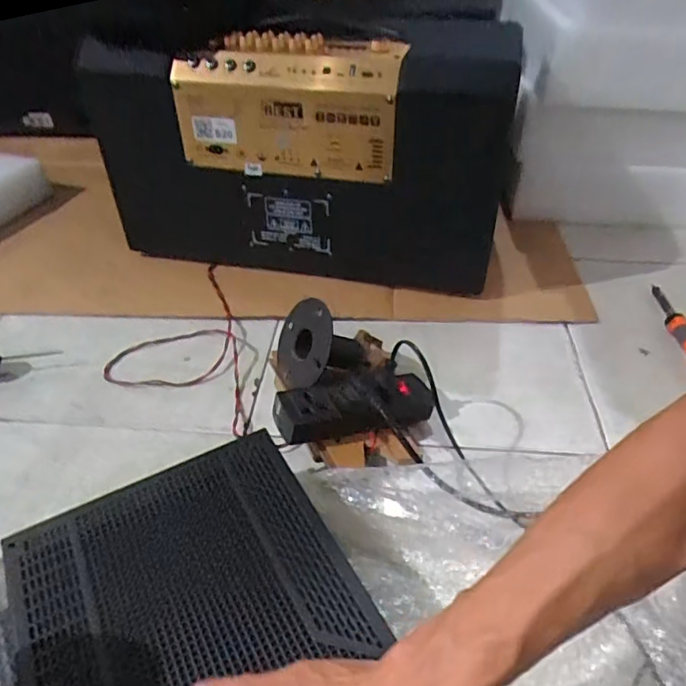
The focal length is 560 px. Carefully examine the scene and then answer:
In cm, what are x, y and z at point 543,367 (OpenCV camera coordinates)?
(24.8, 3.1, 69.5)

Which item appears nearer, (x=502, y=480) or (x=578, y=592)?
(x=578, y=592)

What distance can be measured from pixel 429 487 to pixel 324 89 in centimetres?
45.4

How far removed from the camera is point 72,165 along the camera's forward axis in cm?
103.1

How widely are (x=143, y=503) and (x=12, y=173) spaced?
880mm

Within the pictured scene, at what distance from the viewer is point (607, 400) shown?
65.9 cm

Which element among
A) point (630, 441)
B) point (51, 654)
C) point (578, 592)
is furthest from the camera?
point (51, 654)

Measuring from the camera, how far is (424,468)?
53.2cm

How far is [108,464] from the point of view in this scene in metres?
0.60

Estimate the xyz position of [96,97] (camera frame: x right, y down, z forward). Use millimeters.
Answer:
(-326, -325, 747)

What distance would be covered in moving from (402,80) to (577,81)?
25.9 centimetres

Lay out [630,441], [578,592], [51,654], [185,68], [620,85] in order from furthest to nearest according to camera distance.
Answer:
[620,85], [185,68], [51,654], [630,441], [578,592]

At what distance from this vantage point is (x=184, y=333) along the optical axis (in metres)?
0.74

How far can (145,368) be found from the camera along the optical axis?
0.70 m

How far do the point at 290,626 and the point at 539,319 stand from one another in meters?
0.55

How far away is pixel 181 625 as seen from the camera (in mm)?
407

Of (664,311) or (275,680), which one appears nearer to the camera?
(275,680)

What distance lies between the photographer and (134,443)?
24.36 inches

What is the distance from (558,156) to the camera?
0.86m

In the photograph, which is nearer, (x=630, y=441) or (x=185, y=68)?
(x=630, y=441)

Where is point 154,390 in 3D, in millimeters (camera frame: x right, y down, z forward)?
(-226, 58, 678)

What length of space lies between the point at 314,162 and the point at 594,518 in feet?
1.79

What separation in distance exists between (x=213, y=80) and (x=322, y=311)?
324mm
